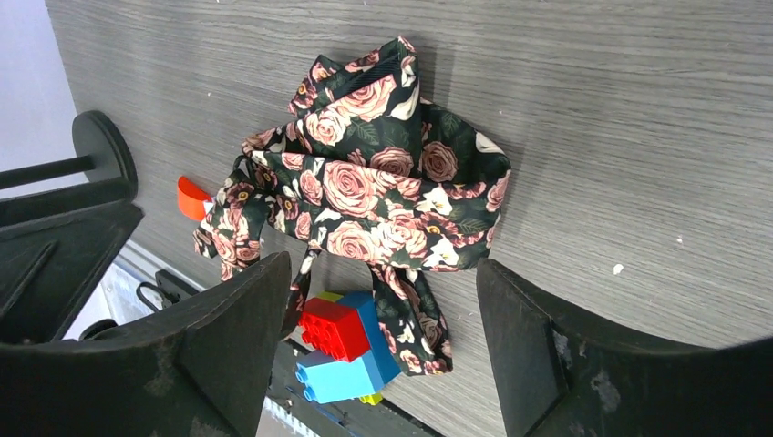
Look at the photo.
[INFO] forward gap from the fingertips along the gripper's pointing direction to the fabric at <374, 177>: 6.4 cm
